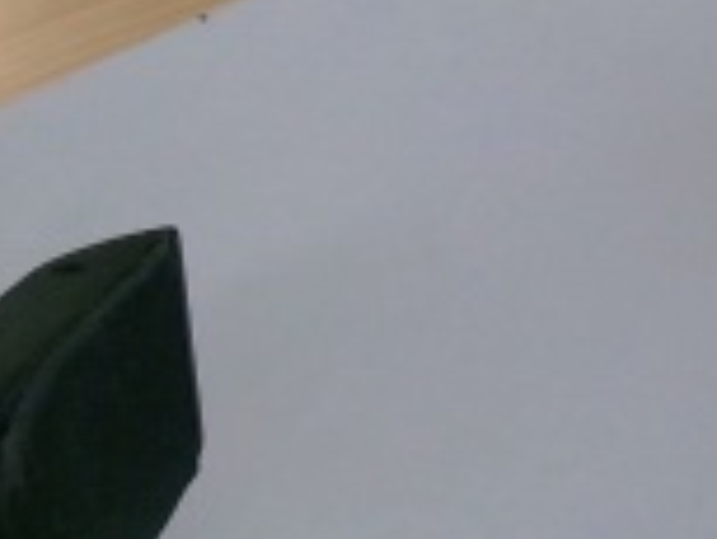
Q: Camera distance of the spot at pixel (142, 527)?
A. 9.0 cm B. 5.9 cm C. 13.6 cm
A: A
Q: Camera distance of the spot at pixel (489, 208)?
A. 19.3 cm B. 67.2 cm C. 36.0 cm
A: C
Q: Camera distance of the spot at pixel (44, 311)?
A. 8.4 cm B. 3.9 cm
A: A
